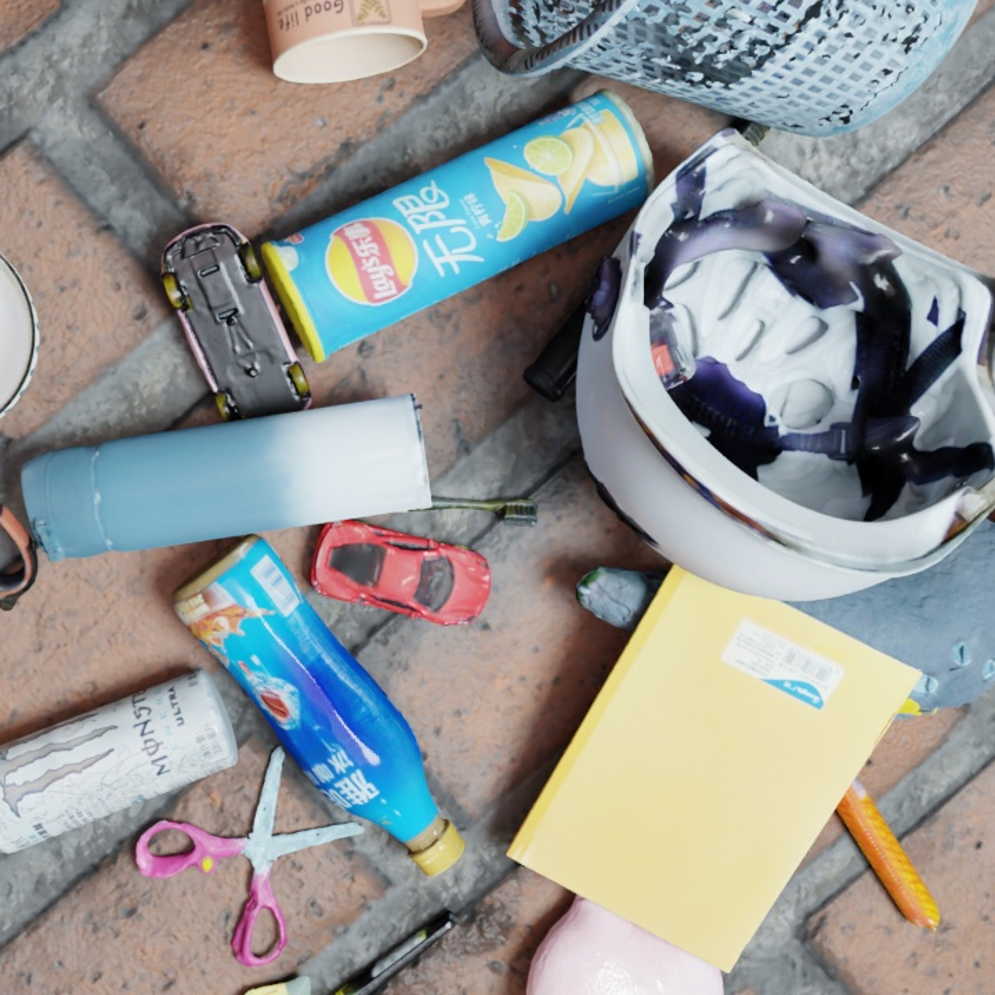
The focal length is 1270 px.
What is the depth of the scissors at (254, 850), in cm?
74.3
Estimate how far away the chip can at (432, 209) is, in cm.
70.3
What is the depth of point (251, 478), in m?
0.655
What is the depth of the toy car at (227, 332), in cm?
71.2
